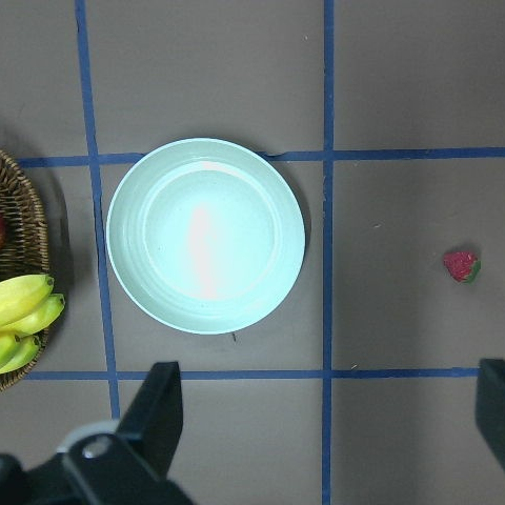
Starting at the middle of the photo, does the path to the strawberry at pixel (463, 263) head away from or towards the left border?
Away from
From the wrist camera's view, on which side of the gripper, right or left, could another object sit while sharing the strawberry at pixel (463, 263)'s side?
Right
